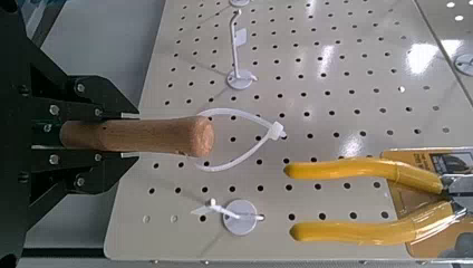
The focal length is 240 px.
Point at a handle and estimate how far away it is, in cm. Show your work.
Position in the image: (399, 172)
Edges: (292, 164), (439, 179)
Size in the image = sqrt((439 - 292)^2 + (179 - 164)^2) = 148 px
Physical size ≈ 9.3 cm
Depth = focal length * physical size / size in the image = 240 * 9.3 / 148 = 15.1 cm
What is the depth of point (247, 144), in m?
0.273
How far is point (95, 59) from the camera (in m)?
0.423
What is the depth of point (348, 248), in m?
0.215
